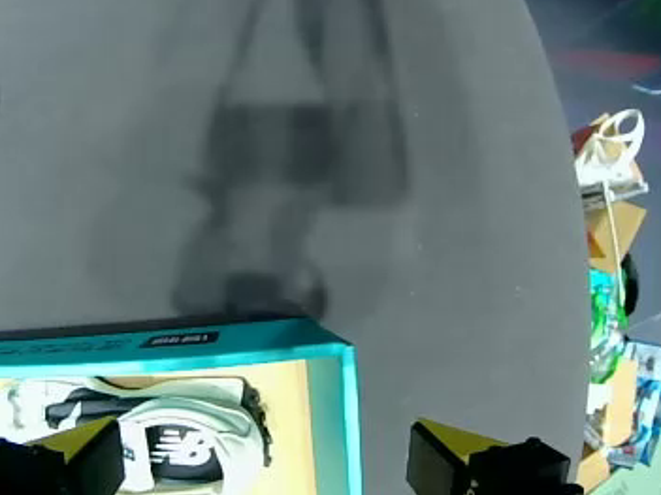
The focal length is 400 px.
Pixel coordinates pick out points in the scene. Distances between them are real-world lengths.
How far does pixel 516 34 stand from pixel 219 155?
0.432m

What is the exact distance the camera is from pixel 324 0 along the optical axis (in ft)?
1.286

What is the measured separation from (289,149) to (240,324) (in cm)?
17.0

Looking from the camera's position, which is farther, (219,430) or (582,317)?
(582,317)

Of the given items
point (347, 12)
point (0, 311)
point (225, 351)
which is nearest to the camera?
point (225, 351)

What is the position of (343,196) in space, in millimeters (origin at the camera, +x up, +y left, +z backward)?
(49, -13, -379)

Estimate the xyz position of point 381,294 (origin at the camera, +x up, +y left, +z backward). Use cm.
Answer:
(-4.5, -4.9, -38.1)

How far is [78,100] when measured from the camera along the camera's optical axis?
327mm

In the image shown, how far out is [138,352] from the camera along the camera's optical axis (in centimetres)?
22.5

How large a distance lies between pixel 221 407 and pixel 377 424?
17.2 centimetres

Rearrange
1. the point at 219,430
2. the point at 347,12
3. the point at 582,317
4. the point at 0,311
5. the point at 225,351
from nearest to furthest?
the point at 225,351 < the point at 219,430 < the point at 0,311 < the point at 347,12 < the point at 582,317

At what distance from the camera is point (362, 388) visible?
371 millimetres

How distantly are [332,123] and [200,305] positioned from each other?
0.708 feet

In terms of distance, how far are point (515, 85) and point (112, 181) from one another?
0.476 metres

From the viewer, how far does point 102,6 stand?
33.6 centimetres

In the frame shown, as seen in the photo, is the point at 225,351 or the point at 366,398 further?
the point at 366,398

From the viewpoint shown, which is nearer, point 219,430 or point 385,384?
point 219,430

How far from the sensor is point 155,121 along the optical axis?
1.130ft

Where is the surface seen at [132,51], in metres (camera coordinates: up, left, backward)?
(0.210, 0.197, -0.343)

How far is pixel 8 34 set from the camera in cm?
30.8

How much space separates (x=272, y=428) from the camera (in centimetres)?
34.4

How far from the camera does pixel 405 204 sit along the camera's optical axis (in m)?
0.393

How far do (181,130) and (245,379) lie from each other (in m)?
0.241
